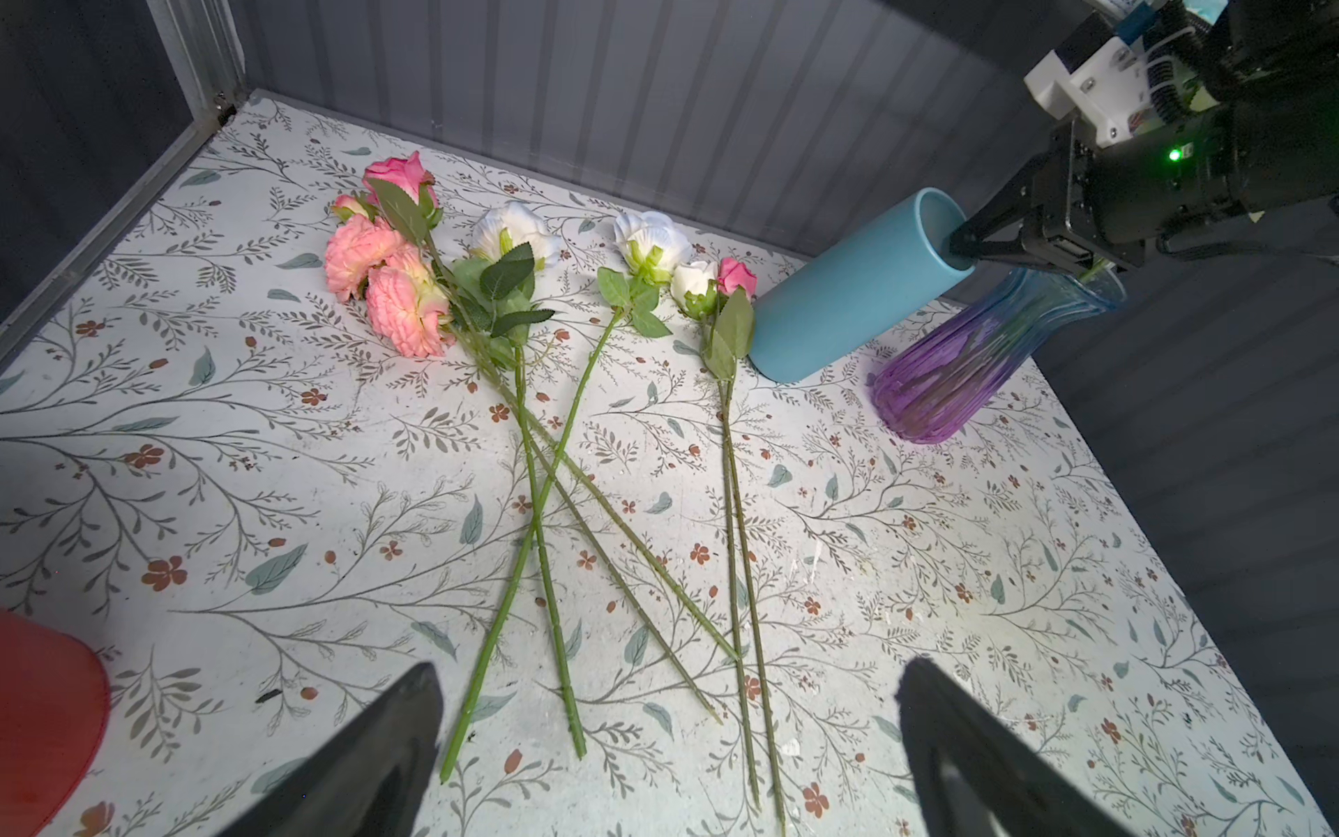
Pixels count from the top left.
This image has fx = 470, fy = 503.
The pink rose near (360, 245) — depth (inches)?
14.3

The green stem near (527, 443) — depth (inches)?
14.0

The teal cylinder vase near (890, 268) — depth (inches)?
15.3

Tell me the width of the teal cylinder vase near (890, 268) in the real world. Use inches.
3.4

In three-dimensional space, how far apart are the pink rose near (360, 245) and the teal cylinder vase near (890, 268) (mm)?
424

